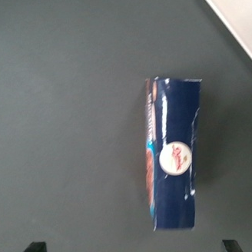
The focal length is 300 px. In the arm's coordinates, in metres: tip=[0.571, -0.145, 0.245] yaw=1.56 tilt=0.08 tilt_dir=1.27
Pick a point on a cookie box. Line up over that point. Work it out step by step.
Cookie box: at (173, 153)
Where the gripper would land: (130, 152)
Gap right in the picture: about 0.040 m
Gap up in the picture: about 0.022 m
Picture right, in the arm's axes = (cos(yaw), sin(yaw)) = (cos(1.56), sin(1.56)) = (0.011, 1.000)
Picture up, in the arm's axes = (-sin(yaw), cos(yaw)) = (-1.000, 0.011)
Move = gap right * picture right + gap up * picture up = 0.040 * (0.011, 1.000) + 0.022 * (-1.000, 0.011) = (-0.022, 0.040) m
Goal = tip + move = (0.571, -0.145) + (-0.022, 0.040) = (0.549, -0.105) m
Distance to move = sqrt((-0.022)^2 + 0.040^2) = 0.046 m
Lined up to begin with (within 0.02 m)? 0.046 >= 0.02, so no
